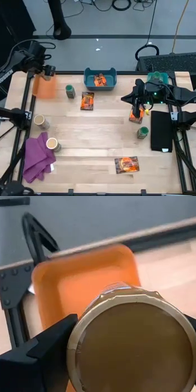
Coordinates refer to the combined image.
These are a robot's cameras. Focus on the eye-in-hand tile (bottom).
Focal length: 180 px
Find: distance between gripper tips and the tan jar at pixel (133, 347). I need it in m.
About 0.030 meters.

